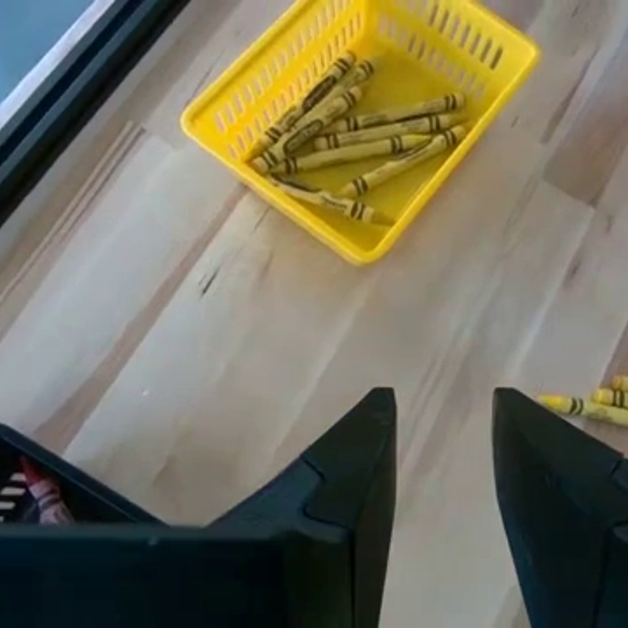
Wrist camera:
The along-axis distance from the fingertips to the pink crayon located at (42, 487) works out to 10.5 cm.
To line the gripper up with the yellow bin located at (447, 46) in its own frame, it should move 1.7 cm to the right and 9.2 cm up.
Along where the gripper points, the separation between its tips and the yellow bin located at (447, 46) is 25.7 cm.
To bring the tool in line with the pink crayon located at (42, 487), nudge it left.
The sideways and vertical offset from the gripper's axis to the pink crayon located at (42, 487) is 16.4 cm to the left and 9.6 cm down.
